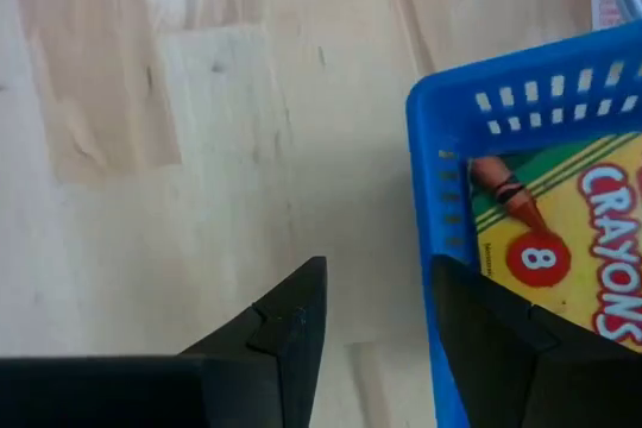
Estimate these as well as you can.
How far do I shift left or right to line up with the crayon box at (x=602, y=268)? 6.1 centimeters right.
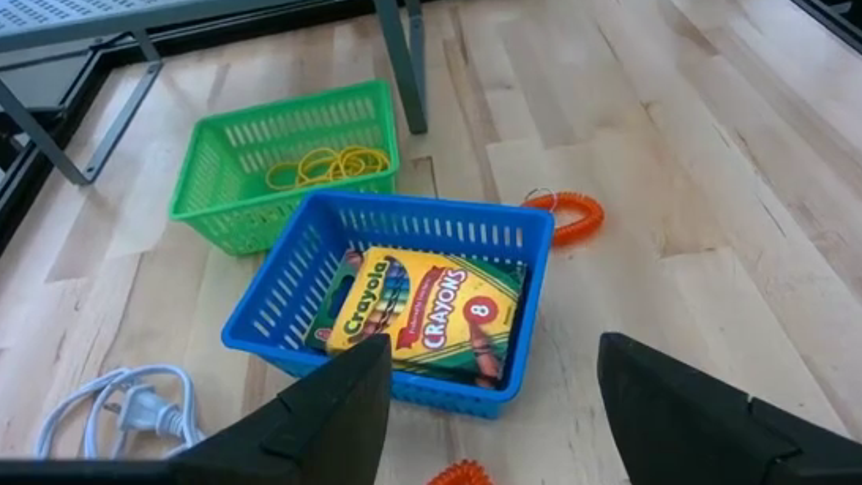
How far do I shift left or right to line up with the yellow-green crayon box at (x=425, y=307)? 2.5 centimeters left.
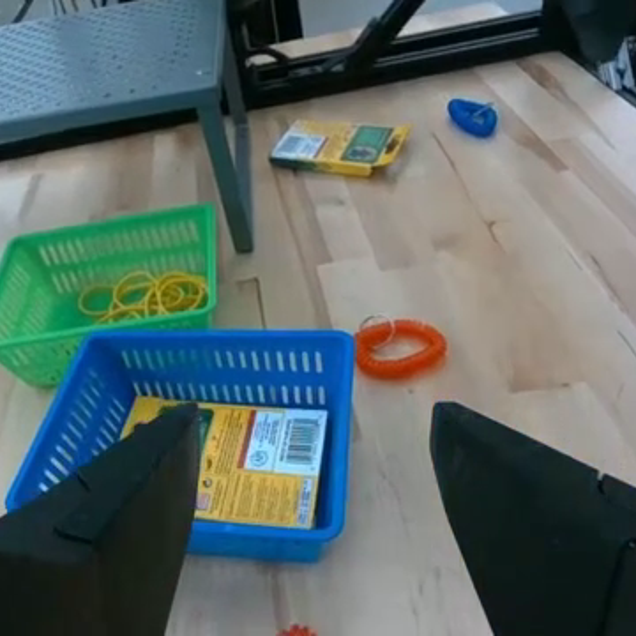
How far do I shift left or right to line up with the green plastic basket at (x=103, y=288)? 13.4 centimeters left.
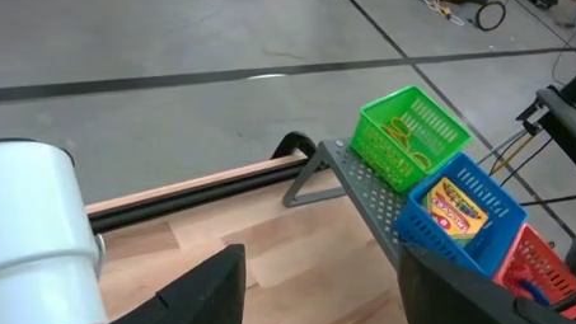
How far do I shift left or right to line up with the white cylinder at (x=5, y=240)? 20.0 centimeters left.
